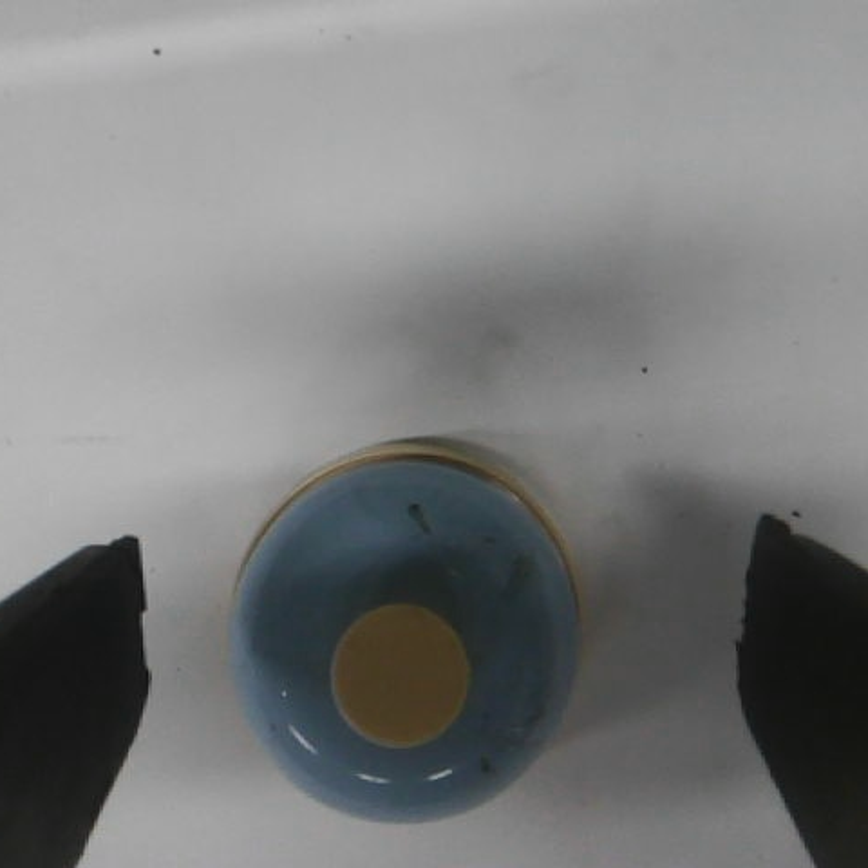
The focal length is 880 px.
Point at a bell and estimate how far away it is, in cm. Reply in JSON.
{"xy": [404, 655], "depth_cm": 13.3}
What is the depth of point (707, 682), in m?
0.174
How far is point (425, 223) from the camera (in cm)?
17.8
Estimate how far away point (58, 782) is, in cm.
8.5
